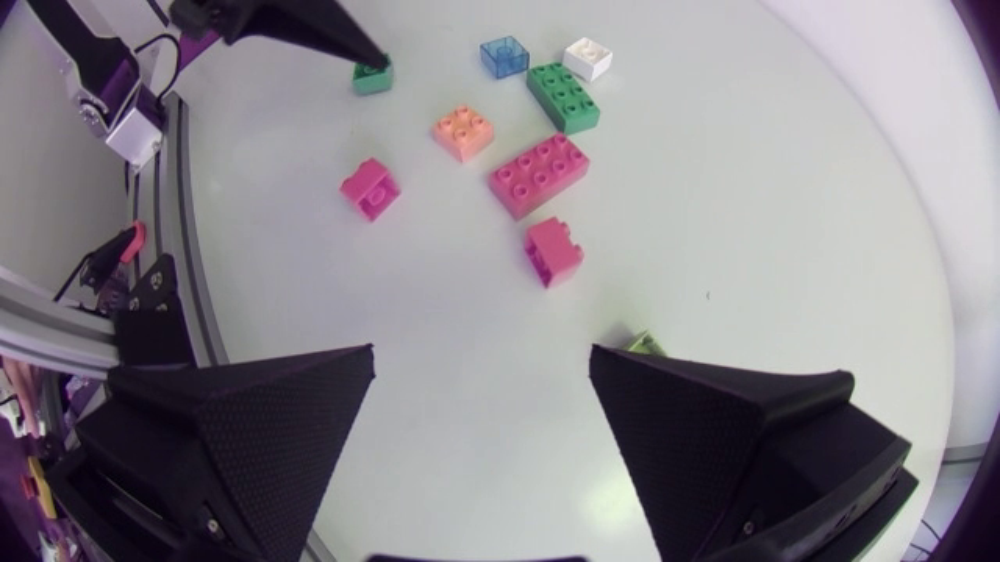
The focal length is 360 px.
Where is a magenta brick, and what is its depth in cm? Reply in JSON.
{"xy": [528, 180], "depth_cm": 22.3}
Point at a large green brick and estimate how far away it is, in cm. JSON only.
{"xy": [571, 108], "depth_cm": 24.0}
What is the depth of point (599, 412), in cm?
19.4
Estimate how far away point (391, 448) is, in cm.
19.3
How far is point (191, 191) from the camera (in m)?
0.266
